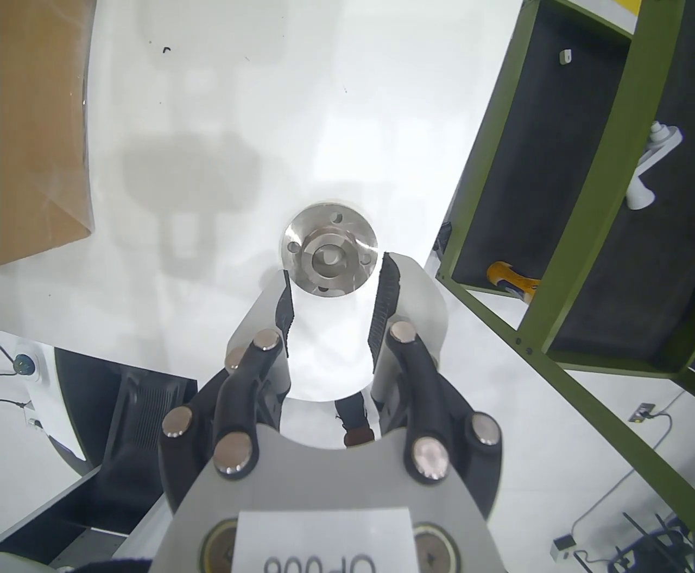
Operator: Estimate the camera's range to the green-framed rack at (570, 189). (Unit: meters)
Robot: 0.615
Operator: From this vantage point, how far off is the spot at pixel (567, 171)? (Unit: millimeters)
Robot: 600
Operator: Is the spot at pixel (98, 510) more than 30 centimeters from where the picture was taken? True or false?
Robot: True
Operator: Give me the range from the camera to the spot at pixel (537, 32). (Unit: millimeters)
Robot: 492
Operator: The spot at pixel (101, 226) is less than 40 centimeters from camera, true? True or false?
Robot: True
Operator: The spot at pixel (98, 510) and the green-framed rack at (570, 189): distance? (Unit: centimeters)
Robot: 136.0
